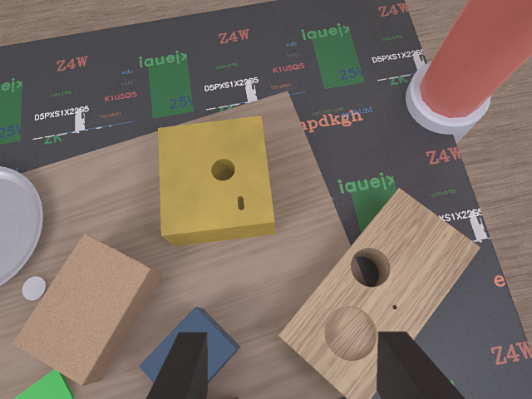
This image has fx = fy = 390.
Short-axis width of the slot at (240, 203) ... 6 millimetres
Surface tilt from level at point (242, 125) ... 0 degrees
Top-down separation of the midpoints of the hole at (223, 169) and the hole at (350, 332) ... 195 millimetres
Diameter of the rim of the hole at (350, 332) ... 46 millimetres
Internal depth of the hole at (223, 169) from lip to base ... 30 millimetres
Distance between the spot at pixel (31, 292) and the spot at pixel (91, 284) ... 92 millimetres
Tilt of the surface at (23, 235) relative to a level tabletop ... 0 degrees
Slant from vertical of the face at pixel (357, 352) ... 89 degrees
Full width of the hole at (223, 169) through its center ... 24 millimetres
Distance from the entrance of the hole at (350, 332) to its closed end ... 9 millimetres
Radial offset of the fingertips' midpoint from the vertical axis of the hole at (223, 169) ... 172 millimetres
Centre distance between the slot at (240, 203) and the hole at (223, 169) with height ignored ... 40 millimetres
